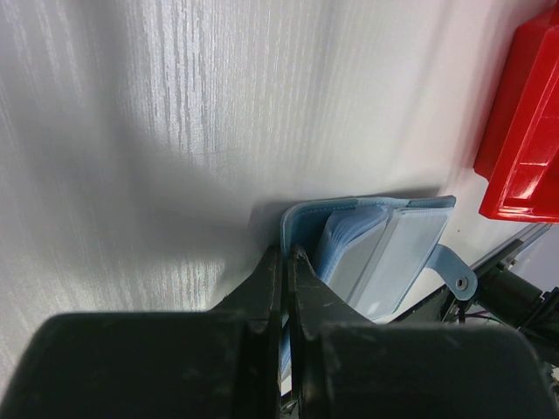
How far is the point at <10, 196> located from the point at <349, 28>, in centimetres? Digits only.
10.5
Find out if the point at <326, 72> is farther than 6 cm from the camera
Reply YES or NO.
YES
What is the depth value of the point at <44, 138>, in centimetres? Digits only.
7.4
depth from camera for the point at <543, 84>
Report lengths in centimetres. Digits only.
16.8
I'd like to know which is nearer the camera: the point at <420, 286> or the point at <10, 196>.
point at <10, 196>
